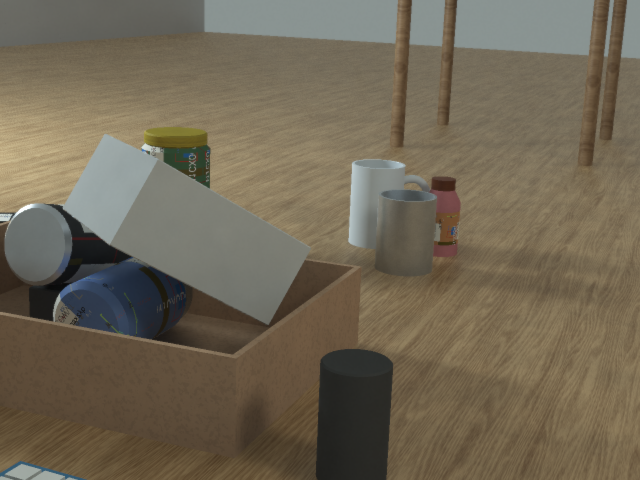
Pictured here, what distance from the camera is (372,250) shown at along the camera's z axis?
127.8cm

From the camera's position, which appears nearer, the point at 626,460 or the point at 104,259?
the point at 626,460

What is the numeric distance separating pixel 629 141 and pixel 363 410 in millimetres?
1788

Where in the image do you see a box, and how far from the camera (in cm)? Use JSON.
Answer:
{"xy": [185, 229], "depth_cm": 78.3}

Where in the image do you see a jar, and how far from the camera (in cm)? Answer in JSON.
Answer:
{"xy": [125, 300], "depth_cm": 84.5}

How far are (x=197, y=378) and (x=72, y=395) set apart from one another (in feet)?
0.36

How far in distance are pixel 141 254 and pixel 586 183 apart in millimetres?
1173

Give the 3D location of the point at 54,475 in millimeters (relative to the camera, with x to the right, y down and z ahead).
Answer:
(-169, 150, 646)

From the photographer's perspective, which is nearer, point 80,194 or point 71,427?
point 71,427

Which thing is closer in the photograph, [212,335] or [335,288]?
[335,288]

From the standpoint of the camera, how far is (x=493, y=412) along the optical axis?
0.81 m

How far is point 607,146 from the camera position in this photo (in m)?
2.20

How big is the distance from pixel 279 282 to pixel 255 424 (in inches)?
5.41

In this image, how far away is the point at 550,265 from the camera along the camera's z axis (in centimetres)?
124.1

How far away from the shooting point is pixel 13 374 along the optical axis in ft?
2.54

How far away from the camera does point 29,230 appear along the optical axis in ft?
2.98

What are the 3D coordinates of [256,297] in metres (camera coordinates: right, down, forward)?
(-0.052, 0.047, 0.829)

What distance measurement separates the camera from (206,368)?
2.320 feet

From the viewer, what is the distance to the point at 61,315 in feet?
2.81
